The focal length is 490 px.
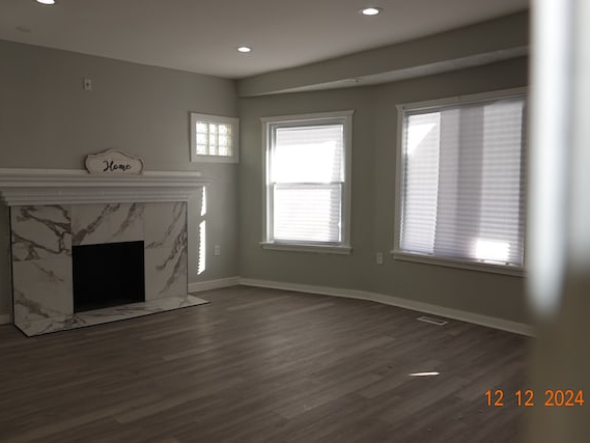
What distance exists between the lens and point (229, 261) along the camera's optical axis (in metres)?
6.24

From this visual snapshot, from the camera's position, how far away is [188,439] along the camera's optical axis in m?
2.53

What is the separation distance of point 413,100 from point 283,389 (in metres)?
3.24

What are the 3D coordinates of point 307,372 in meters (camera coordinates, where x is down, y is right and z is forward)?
(1.07, 0.09, 3.42)

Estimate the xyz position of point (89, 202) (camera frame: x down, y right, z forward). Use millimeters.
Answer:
(-184, -2020, 4787)

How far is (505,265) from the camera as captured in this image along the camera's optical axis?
171 inches

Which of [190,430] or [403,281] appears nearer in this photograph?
[190,430]

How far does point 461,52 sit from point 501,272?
1955mm

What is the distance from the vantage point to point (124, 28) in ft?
13.4

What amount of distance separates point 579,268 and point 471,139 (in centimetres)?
453

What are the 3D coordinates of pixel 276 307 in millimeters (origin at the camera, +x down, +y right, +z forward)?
(917, -198, 5180)

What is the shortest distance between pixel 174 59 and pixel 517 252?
12.8ft

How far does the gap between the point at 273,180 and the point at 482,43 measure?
2907 mm

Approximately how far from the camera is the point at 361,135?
542 cm

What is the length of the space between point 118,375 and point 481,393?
243cm

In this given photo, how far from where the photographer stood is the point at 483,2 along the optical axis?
3495 millimetres

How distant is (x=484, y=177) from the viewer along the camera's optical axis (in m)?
4.47

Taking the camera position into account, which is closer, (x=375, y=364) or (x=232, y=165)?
(x=375, y=364)

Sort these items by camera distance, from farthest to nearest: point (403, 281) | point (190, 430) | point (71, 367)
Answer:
point (403, 281)
point (71, 367)
point (190, 430)

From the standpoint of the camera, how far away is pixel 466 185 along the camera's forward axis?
461 cm

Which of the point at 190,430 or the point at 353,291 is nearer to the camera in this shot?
the point at 190,430

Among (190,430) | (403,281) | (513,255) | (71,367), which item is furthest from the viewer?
(403,281)

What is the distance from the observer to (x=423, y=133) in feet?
16.2
